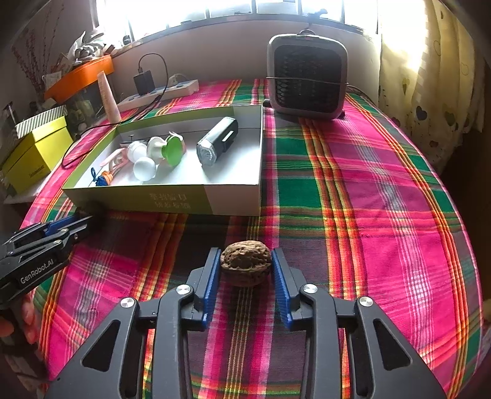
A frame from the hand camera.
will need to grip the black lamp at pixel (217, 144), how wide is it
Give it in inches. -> 1.1in
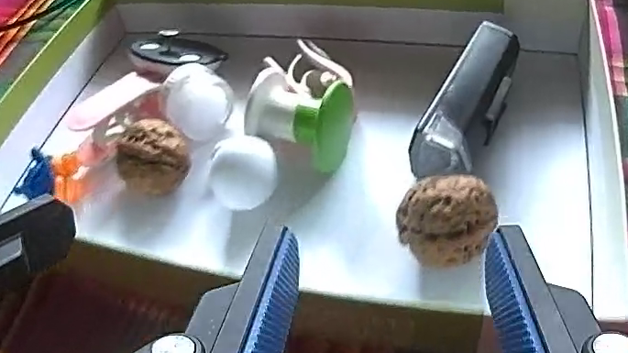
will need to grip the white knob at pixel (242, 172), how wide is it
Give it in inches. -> 1.0in
